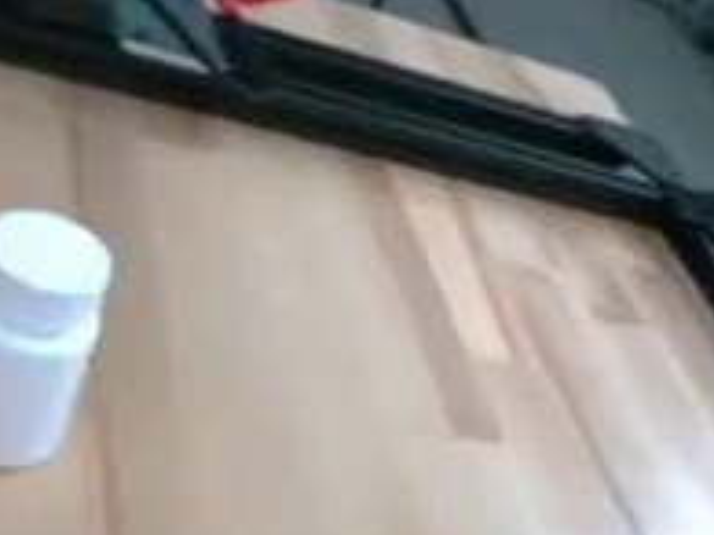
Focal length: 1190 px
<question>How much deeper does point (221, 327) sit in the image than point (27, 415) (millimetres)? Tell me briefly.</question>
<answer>by 108 mm</answer>
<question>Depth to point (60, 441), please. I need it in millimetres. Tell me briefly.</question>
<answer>377 mm or so.</answer>
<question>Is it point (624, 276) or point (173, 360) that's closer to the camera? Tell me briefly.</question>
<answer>Point (173, 360) is closer.</answer>
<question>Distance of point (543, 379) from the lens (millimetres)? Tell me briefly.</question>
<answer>521 mm from the camera.</answer>
